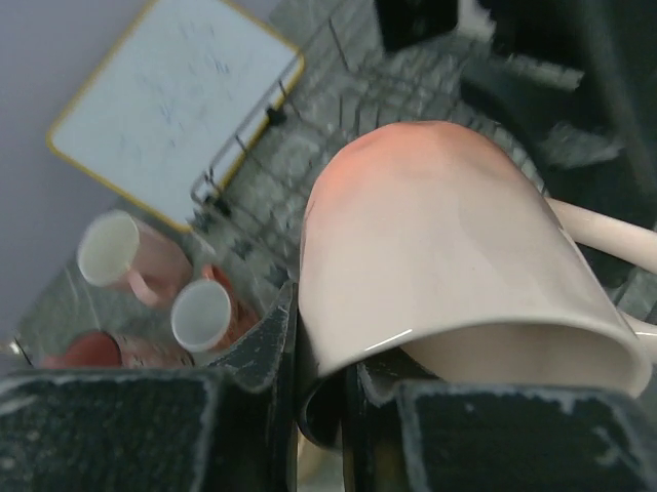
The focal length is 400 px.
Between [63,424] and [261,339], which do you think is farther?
[261,339]

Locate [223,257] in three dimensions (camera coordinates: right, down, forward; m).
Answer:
(-0.135, 0.012, 0.521)

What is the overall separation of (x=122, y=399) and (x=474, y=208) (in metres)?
0.084

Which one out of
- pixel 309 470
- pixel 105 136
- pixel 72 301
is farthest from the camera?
pixel 72 301

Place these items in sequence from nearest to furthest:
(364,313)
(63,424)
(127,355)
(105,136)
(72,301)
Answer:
(63,424) < (364,313) < (127,355) < (105,136) < (72,301)

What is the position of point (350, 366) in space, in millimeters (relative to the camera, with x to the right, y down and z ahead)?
(5, 25, 84)

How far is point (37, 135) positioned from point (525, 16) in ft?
1.882

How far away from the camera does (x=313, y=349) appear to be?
9.5 cm

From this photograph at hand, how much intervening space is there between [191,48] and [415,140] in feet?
1.693

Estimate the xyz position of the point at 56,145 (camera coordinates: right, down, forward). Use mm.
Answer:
(-336, -129, 494)

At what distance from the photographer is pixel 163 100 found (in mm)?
522

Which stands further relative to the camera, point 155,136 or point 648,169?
point 155,136

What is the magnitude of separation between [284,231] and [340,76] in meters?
0.239

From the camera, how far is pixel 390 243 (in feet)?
0.311

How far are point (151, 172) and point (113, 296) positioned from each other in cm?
18.7

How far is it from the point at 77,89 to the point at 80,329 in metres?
0.325

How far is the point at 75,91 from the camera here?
20.39 inches

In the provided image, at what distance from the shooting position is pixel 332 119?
0.541m

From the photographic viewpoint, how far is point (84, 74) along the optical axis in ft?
1.693

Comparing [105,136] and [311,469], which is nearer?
[311,469]

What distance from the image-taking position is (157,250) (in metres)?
0.456

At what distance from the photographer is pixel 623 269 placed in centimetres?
13.5

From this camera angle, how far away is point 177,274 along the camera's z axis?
48.9cm
